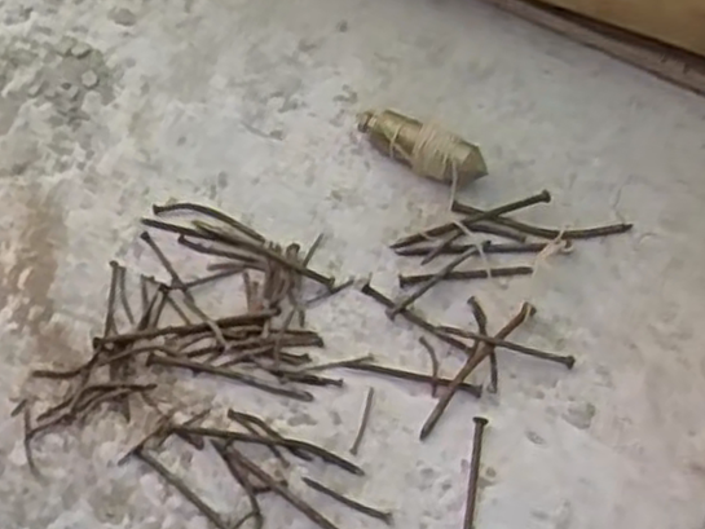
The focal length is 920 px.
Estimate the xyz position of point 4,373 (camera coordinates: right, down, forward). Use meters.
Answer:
(-0.189, 0.059, 0.498)

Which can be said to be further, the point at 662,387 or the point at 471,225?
the point at 471,225

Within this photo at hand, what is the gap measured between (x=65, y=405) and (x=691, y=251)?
352 millimetres

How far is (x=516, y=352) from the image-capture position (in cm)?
48.9

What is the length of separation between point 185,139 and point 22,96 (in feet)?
0.374

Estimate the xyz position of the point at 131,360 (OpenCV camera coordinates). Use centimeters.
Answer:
(-11.8, 5.1, 49.1)

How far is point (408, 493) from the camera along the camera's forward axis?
457 millimetres

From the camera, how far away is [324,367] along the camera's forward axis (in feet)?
1.611

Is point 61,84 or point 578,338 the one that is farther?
point 61,84

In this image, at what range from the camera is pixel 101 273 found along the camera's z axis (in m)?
0.521

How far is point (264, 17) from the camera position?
2.030 feet

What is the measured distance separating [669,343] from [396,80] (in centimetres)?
23.5

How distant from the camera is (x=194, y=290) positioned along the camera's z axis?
515 mm

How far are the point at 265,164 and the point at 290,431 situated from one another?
172mm

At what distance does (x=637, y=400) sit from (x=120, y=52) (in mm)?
386

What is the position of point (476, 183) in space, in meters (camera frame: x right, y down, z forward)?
(0.073, -0.048, 0.538)

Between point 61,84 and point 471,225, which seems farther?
point 61,84

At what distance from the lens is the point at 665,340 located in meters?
0.494

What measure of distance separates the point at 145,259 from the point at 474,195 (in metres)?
0.194

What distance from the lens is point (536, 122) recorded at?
0.566 m

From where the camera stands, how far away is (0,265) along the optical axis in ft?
1.734

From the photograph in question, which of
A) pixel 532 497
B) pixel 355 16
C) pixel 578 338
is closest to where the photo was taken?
pixel 532 497

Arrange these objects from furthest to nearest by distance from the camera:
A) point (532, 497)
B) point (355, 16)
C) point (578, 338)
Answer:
point (355, 16) > point (578, 338) > point (532, 497)
